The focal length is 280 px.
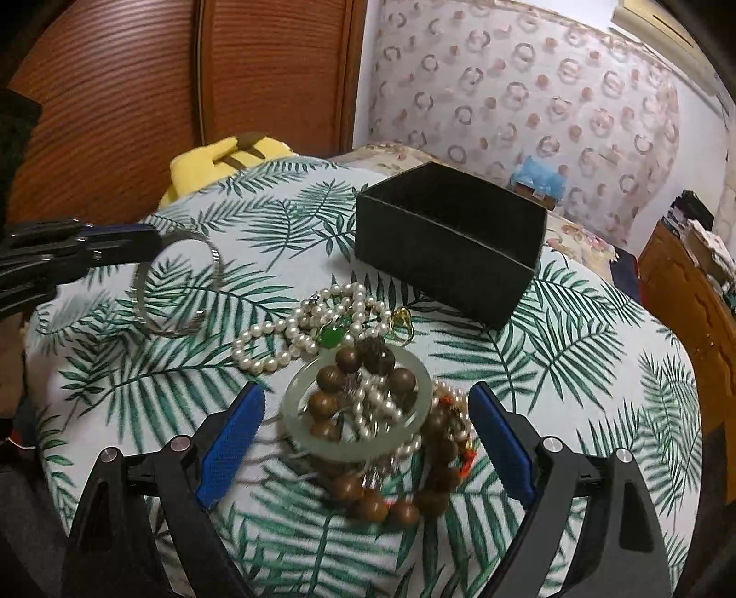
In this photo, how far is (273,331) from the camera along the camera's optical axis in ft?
0.56

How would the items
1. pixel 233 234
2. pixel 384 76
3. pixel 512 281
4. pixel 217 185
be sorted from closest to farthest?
pixel 512 281 → pixel 233 234 → pixel 217 185 → pixel 384 76

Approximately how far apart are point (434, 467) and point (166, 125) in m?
0.97

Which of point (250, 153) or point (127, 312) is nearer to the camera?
point (127, 312)

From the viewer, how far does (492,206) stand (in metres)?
0.24

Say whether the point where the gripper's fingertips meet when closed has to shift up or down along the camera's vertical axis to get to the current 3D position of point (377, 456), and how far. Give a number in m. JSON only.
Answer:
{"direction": "down", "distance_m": 0.020}

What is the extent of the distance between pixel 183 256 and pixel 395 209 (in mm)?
189

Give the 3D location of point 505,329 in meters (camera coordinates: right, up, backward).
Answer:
(0.099, -0.014, -0.184)

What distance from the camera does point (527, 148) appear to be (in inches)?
57.95

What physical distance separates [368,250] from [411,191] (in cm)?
8.7

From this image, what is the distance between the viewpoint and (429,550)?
9.1 centimetres

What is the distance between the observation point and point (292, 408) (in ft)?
0.41

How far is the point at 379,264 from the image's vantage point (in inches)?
8.34

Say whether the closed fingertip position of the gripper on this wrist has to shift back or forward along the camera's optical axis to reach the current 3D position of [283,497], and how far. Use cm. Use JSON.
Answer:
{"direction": "back", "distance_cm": 2.4}

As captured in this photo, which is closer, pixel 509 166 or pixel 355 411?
pixel 355 411

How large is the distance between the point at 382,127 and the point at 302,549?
7.926ft

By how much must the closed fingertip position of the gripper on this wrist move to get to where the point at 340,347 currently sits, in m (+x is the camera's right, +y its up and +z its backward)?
(-0.015, 0.016, -0.023)

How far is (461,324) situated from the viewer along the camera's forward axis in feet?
0.60

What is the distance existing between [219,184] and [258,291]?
0.24 m

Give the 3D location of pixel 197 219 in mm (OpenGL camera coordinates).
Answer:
(-185, 99, -260)

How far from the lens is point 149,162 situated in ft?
1.84

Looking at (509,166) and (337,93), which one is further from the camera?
(509,166)

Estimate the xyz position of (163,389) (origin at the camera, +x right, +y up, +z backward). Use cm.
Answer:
(-12.0, -4.7, -13.2)

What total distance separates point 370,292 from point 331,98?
1.25 m

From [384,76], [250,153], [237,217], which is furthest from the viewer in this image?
[384,76]

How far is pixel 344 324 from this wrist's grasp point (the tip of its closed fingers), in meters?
0.04

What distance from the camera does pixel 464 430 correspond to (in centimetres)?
12.7
